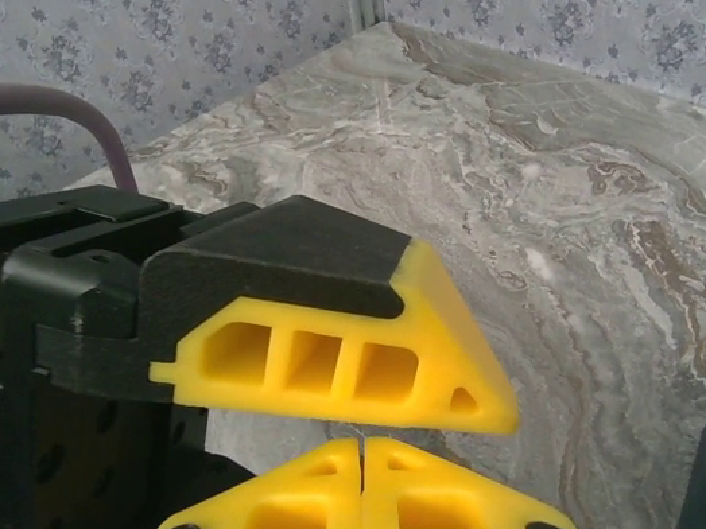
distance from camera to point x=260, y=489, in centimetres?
7.3 centimetres
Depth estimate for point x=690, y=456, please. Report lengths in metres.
0.268 metres
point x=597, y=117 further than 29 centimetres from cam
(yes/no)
Yes
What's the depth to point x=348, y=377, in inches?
3.3 inches
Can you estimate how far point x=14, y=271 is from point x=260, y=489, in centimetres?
4.7 centimetres
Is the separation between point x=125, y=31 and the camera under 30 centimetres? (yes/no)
No
